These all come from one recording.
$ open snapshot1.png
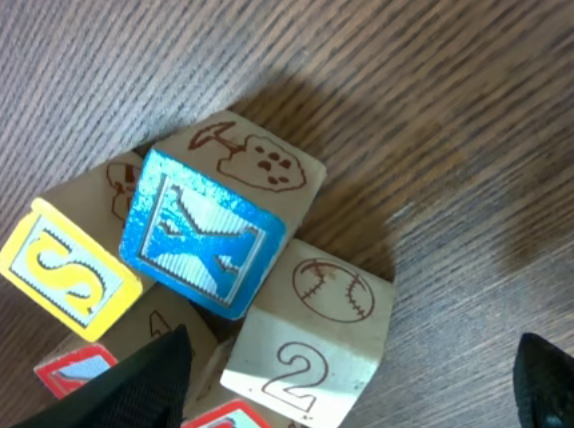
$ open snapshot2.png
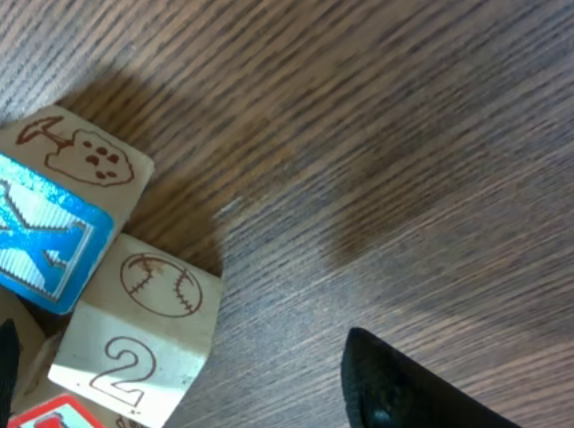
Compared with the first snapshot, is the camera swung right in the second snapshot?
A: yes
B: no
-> A
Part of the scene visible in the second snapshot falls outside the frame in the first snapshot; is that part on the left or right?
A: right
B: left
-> A
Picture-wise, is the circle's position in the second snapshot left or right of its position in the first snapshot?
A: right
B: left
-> B
